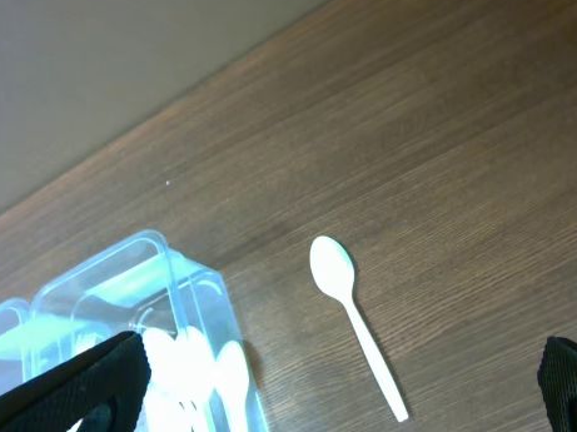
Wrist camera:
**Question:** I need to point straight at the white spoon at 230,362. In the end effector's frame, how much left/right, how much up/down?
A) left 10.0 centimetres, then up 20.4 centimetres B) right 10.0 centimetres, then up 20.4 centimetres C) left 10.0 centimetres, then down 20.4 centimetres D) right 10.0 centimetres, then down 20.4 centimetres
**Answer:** C)

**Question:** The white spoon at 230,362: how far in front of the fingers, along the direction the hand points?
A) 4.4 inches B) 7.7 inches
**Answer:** B)

